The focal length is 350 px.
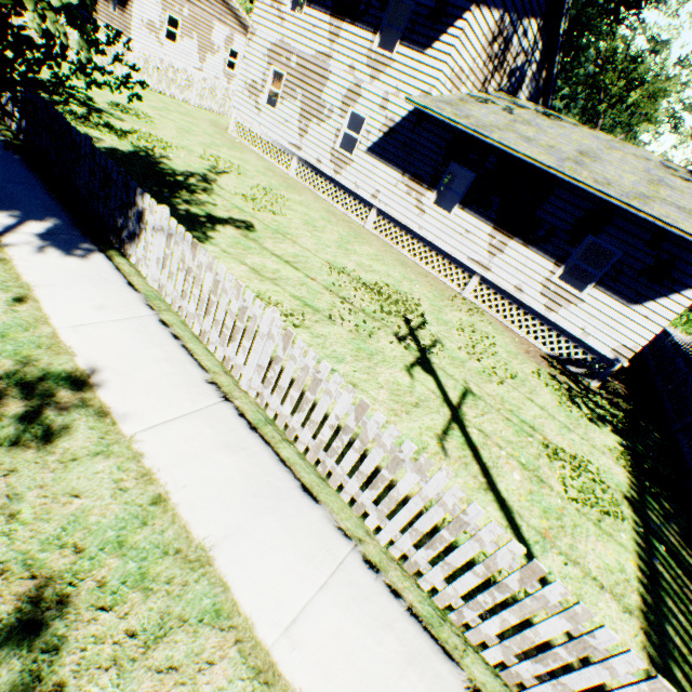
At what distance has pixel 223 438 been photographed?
3.83 meters

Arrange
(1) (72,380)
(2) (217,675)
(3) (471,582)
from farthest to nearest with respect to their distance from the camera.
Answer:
(1) (72,380) → (3) (471,582) → (2) (217,675)

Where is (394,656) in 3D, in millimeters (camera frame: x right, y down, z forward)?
(404, 2608, 2902)

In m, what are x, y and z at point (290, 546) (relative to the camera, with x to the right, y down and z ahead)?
(-0.52, 1.88, 3.24)

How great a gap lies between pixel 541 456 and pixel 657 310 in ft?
22.0

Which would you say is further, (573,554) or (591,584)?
(573,554)

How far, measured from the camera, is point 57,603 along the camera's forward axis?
7.61 feet

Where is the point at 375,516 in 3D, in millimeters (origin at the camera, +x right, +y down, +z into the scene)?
(316, 1807, 3672)

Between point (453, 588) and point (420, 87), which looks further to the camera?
point (420, 87)

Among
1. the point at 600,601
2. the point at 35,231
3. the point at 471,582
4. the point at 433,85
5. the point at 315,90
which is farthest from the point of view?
the point at 315,90

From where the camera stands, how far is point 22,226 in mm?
5191

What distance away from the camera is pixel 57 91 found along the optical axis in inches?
448

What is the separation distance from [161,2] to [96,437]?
3229cm

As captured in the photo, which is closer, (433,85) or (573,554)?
(573,554)

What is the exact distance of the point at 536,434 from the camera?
279 inches

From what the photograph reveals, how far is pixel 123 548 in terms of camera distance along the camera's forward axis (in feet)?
8.85

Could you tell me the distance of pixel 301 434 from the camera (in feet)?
13.5

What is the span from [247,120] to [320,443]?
18440mm

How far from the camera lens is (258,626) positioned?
2.68m

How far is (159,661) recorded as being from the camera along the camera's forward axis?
7.58ft

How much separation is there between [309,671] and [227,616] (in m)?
0.74

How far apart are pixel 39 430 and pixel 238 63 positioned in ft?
117

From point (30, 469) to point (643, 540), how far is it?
8466 millimetres
